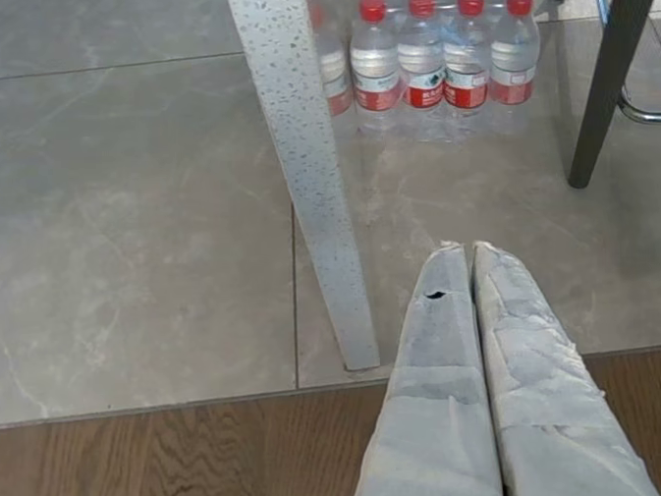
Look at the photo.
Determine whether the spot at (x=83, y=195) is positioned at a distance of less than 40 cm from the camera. no
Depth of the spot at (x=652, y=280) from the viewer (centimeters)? about 77.1 cm
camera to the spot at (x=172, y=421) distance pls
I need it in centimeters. about 75.5 cm
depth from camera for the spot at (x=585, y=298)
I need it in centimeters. about 77.0 cm
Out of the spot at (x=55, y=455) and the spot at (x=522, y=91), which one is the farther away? the spot at (x=522, y=91)
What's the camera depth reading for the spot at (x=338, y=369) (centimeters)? about 76.2 cm
